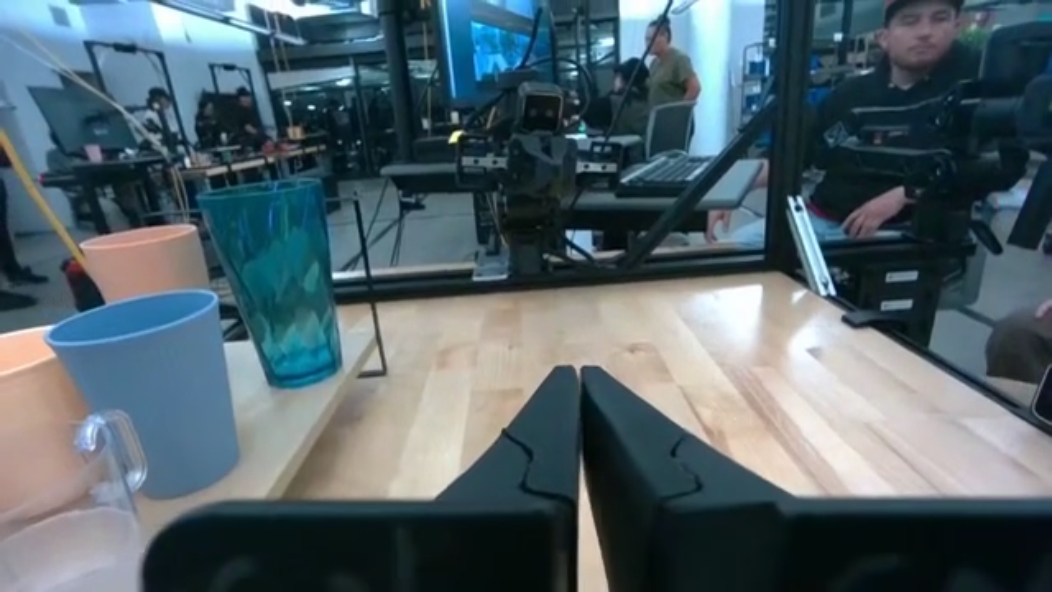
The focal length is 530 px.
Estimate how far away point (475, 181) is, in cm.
57.9
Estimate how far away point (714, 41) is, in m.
3.296
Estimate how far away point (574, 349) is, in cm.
56.4
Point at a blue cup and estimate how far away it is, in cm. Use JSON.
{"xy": [137, 347], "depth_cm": 26.6}
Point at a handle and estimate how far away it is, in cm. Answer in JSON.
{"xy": [110, 421], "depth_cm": 24.4}
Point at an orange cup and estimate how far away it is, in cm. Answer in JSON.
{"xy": [41, 402], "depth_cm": 28.2}
